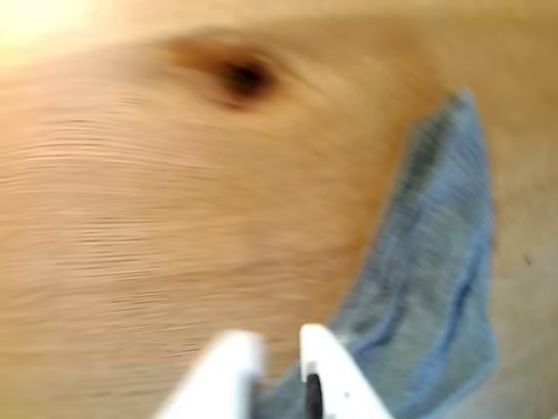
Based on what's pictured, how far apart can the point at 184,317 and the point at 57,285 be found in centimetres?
7.6

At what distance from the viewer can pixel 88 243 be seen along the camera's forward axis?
197 millimetres

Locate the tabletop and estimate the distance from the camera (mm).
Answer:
(132,218), 202 mm

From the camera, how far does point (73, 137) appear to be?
0.639ft

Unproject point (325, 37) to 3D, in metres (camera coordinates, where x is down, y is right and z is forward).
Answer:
(-0.093, 0.032, 0.215)

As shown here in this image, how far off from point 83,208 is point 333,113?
0.150 m

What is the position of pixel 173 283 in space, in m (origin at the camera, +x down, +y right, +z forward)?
(0.046, -0.052, 0.206)

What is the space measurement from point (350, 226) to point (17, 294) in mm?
203

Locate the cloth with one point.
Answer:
[437, 261]

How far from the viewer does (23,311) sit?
18.9cm

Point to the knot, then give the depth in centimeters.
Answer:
[242, 76], 21.3 centimeters

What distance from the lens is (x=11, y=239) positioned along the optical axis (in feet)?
0.616

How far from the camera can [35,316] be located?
0.190 meters

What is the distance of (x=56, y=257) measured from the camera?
0.193m

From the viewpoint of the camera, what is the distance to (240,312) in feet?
0.696

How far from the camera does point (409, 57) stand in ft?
0.743
